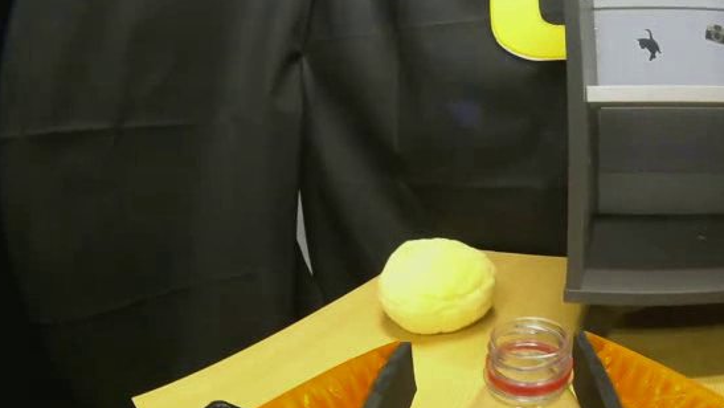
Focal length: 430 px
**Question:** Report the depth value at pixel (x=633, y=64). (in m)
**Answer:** 0.504

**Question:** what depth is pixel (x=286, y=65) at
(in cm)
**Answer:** 109.0

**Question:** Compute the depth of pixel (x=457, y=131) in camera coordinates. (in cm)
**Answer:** 88.0

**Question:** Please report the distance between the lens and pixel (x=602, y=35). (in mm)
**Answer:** 517

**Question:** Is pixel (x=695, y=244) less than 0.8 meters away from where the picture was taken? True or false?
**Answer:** true

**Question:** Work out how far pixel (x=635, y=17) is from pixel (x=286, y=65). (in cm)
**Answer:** 88.2

